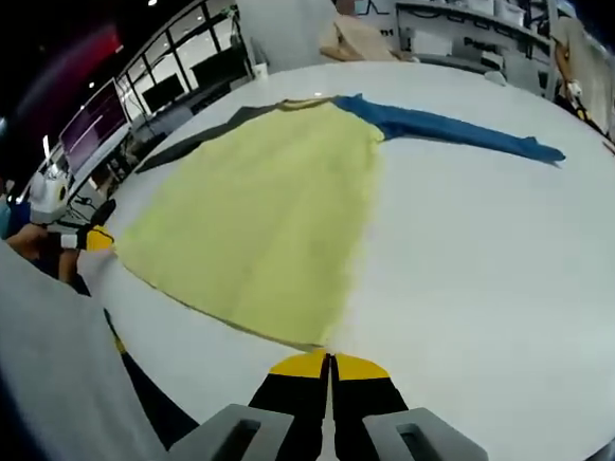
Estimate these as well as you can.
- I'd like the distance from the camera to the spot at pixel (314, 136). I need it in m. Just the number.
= 0.293
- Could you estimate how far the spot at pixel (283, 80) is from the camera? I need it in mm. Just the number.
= 697
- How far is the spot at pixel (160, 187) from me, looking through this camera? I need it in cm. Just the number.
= 35.2
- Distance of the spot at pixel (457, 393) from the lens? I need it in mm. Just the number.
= 82
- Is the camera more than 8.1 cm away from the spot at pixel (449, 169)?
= yes
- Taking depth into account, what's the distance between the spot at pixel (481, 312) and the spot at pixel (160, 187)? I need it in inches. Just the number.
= 18.9
